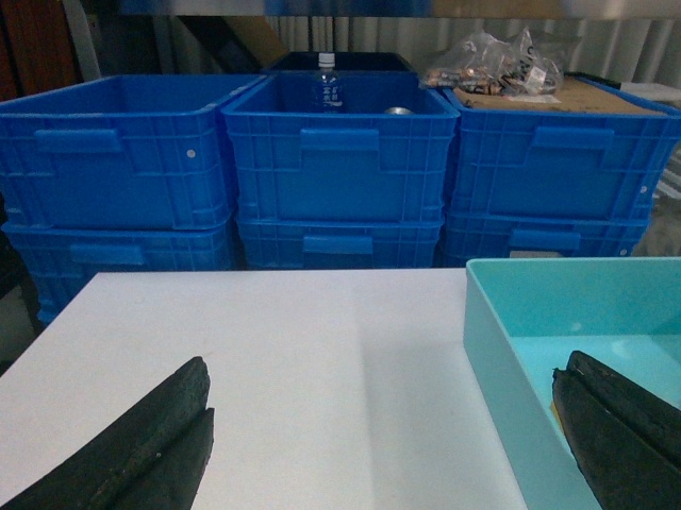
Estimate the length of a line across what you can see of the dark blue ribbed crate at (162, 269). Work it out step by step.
True size ≈ 30.1 cm
Edges: (30, 273), (237, 268)
Apparent size = √((237 - 30)² + (273 - 268)²) = 207 px
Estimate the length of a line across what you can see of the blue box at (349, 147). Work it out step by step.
True size ≈ 28.6 cm
Edges: (234, 147), (448, 147)
Apparent size = 448 - 234 = 214 px
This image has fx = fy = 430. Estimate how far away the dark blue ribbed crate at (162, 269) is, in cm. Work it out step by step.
Distance from the camera = focal length × true size / apparent size = 430 × 30.1 / 207 = 62.5 cm
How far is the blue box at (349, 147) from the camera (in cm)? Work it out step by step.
Distance from the camera = focal length × true size / apparent size = 430 × 28.6 / 214 = 57.5 cm
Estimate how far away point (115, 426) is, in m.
0.078
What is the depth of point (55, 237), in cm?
59.7
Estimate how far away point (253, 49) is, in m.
1.308
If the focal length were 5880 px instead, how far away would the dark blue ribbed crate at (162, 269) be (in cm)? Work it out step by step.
Distance from the camera = focal length × true size / apparent size = 5880 × 30.1 / 207 = 855.0 cm
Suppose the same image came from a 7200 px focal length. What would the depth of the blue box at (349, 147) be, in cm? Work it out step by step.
Distance from the camera = focal length × true size / apparent size = 7200 × 28.6 / 214 = 962.2 cm
